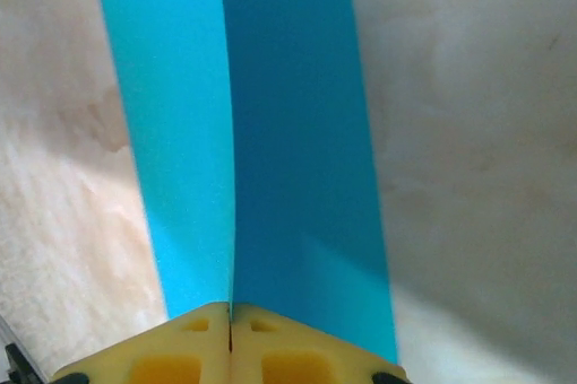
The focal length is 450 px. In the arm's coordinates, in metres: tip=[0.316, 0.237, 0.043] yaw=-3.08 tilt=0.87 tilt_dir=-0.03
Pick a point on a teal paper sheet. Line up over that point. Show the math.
Teal paper sheet: pixel (304, 229)
Going straight down, the gripper lands at: (291, 286)
Offset right in the picture ≈ 0.001 m
Offset up in the picture ≈ 0.014 m
Picture right, in the arm's axes = (cos(yaw), sin(yaw)) = (cos(-3.08), sin(-3.08)) = (-0.998, -0.062)
Picture up, in the arm's axes = (-sin(yaw), cos(yaw)) = (0.062, -0.998)
Move = offset right · picture right + offset up · picture up = 0.001 · (-0.998, -0.062) + 0.014 · (0.062, -0.998) = (0.000, -0.014) m
Goal = tip + move = (0.316, 0.237) + (0.000, -0.014) = (0.316, 0.223) m
Length of the move = √(0.000² + (-0.014)²) = 0.014 m
Lined up already (within 0.02 m)? 0.014 < 0.02, so yes
